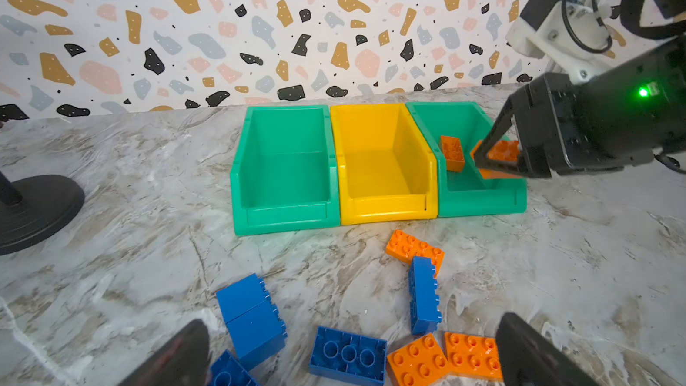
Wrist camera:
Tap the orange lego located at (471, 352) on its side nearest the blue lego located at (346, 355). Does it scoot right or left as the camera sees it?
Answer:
right
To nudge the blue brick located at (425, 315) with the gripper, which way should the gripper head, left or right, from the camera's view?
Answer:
right
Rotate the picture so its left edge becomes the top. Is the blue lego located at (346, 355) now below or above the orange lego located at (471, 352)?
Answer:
above
